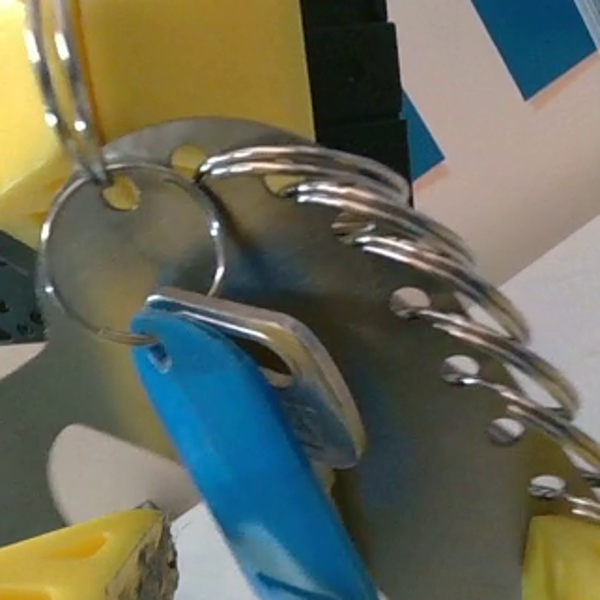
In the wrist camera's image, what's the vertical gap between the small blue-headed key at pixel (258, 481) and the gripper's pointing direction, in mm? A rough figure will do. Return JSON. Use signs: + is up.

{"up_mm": 17}

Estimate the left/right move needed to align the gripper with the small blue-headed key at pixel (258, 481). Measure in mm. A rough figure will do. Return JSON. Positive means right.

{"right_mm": -10}

